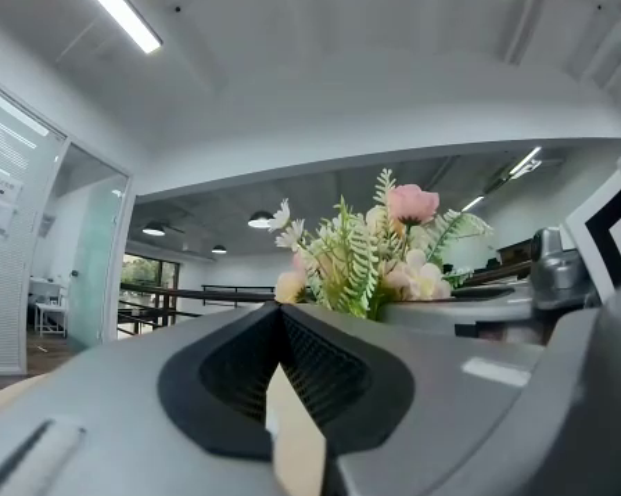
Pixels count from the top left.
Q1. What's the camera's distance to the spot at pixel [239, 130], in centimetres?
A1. around 210.5 centimetres

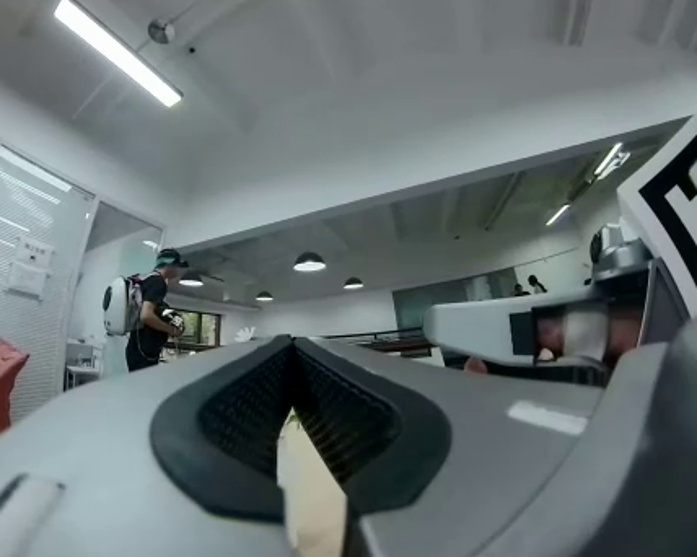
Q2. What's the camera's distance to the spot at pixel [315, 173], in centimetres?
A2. around 228.8 centimetres

